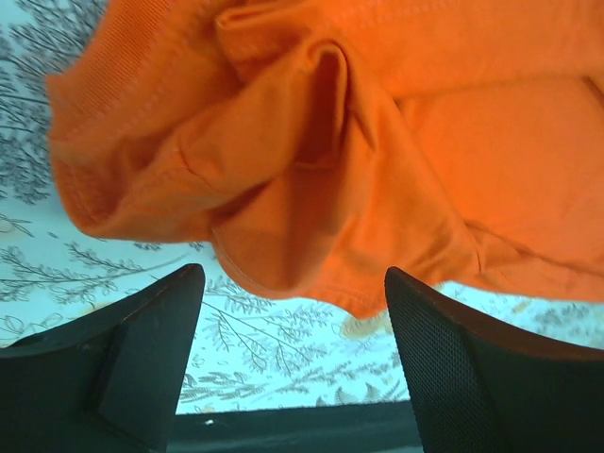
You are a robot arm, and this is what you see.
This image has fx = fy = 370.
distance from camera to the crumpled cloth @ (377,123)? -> 13.2 cm
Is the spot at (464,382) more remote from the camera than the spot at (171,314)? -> no
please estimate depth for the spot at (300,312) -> 24.3 cm
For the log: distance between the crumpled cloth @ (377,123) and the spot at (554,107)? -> 13.6 cm
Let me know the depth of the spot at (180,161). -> 12.0 cm
